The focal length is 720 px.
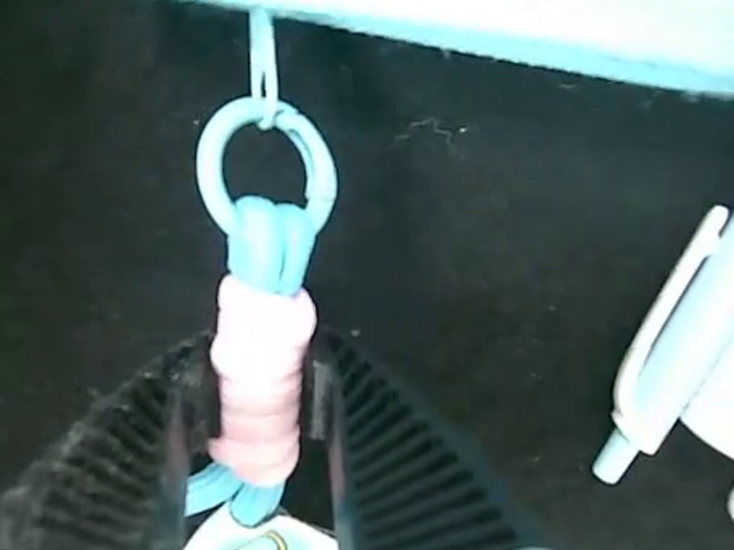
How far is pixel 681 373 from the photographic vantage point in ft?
0.46

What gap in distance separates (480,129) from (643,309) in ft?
0.17

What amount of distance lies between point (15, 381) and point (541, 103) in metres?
0.12

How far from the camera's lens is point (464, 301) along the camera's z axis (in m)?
0.15

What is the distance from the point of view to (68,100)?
0.14 meters

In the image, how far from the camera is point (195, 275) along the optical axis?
0.493 feet

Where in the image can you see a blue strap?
[264, 192]

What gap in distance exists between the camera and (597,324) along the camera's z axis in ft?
0.52

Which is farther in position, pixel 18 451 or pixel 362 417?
pixel 18 451

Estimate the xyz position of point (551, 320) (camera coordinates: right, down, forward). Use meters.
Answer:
(0.039, 0.010, 0.158)

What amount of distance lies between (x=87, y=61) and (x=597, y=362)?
0.400 ft

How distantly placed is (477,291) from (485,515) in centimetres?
6.8

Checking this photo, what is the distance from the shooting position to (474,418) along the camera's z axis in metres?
0.17

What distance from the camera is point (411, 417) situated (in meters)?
0.11

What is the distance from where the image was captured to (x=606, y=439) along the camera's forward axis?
16.8cm

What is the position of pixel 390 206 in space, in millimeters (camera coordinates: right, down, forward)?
(5, -14, 147)

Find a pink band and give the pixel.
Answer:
[261, 365]
